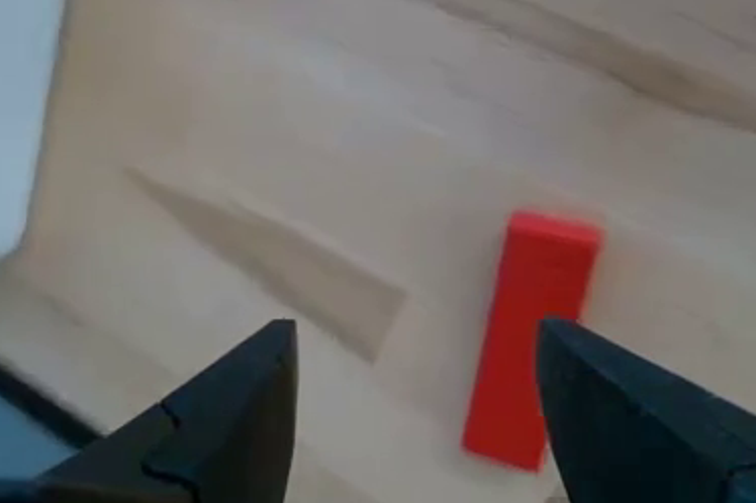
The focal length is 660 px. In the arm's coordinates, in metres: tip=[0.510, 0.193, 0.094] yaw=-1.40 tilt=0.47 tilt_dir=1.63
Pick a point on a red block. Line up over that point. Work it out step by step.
Red block: at (548, 247)
Going straight down, the gripper lands at: (539, 215)
Offset right in the picture ~ 0.004 m
Offset up in the picture ~ -0.007 m
Picture right, in the arm's axes = (cos(yaw), sin(yaw)) = (cos(-1.40), sin(-1.40)) = (0.170, -0.985)
Picture up, in the arm's axes = (-sin(yaw), cos(yaw)) = (0.985, 0.170)
Move = offset right * picture right + offset up * picture up = 0.004 * (0.170, -0.985) + (-0.007) * (0.985, 0.170) = (-0.006, -0.005) m
Target = tip + move = (0.510, 0.193) + (-0.006, -0.005) = (0.504, 0.188) m
Distance to move = sqrt((-0.006)**2 + (-0.005)**2) = 0.008 m
Lined up to begin with (within 0.02 m)? 0.008 < 0.02, so yes
